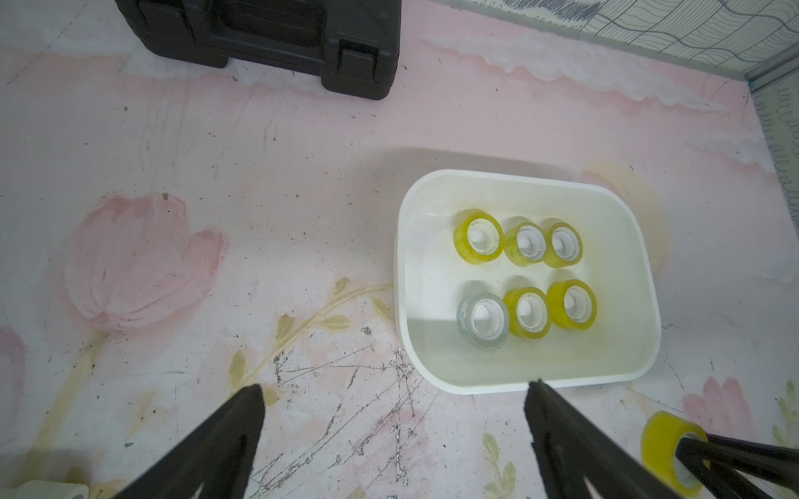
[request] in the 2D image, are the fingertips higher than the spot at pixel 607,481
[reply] yes
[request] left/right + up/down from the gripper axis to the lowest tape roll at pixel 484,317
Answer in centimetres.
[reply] 8.9 cm to the right; 10.1 cm down
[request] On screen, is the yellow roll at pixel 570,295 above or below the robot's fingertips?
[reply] above
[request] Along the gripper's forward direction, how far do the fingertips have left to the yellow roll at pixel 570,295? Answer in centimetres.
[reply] 19.0 cm
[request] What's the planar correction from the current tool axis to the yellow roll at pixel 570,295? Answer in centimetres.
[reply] 19.4 cm to the right; 10.1 cm down
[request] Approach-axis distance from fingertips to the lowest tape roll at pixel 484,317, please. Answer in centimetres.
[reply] 15.6 cm
